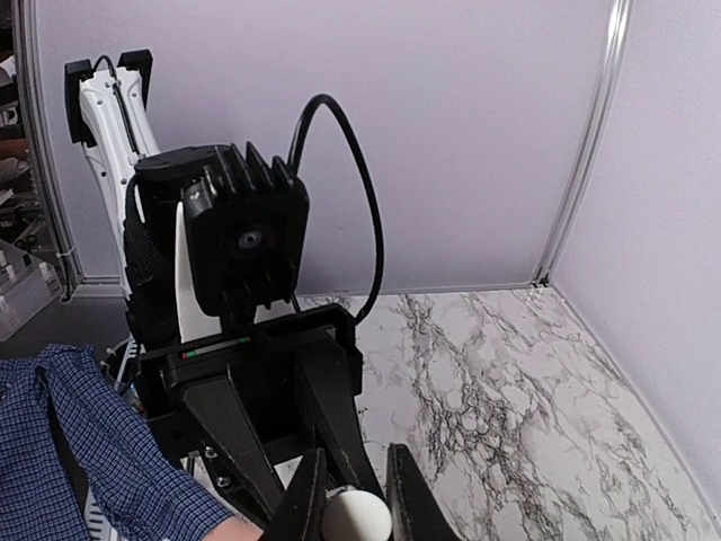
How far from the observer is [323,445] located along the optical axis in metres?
0.140

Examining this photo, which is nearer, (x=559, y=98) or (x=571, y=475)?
(x=571, y=475)

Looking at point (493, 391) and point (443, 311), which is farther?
point (443, 311)

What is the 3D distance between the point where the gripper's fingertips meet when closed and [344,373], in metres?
0.052

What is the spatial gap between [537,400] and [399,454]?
1.791 feet

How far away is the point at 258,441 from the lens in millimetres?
117

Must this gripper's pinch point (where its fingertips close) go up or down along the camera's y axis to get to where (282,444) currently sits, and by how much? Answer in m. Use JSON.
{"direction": "down", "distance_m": 0.030}

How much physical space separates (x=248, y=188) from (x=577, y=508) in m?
0.537

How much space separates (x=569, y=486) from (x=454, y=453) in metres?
0.171

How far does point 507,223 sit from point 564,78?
32.7 centimetres

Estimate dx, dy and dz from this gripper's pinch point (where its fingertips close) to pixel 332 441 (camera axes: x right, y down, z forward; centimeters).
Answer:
(-0.7, 0.8, 3.0)

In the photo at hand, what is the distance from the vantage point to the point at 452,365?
1.912 ft

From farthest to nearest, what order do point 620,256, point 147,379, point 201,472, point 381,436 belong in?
point 620,256
point 381,436
point 201,472
point 147,379

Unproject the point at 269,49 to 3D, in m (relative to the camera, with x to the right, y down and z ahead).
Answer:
(-0.122, -0.327, 0.513)

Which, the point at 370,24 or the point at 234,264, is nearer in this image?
the point at 234,264

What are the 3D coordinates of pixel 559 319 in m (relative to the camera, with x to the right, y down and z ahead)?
(0.418, 0.106, 0.699)

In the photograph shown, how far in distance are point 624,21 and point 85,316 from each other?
1.175 m

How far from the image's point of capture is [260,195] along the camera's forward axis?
0.325 feet

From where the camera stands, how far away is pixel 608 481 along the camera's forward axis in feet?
1.321

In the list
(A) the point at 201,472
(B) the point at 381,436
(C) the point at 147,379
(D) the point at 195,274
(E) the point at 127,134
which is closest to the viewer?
(D) the point at 195,274

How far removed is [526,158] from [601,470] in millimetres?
573

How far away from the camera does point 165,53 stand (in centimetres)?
48.1

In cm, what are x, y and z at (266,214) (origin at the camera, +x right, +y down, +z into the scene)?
(-2.3, -1.4, 10.3)

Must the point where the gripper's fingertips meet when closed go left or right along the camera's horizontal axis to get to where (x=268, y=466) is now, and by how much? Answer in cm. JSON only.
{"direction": "left", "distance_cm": 2.7}

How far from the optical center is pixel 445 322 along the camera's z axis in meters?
0.667

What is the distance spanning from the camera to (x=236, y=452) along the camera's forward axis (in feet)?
0.368

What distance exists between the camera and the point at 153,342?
239 millimetres
